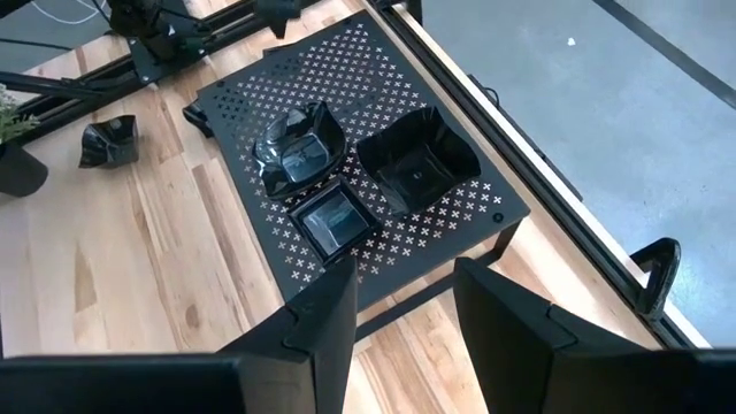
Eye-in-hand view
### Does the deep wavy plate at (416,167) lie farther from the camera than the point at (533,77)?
No

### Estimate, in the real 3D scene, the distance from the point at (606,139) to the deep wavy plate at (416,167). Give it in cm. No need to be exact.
Close to 142 centimetres.

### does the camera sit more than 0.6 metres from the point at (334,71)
No

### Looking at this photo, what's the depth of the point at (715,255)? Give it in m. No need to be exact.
It's 1.23 metres away.

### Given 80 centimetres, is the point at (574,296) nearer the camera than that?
Yes

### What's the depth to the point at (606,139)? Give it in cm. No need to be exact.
The depth is 145 centimetres.

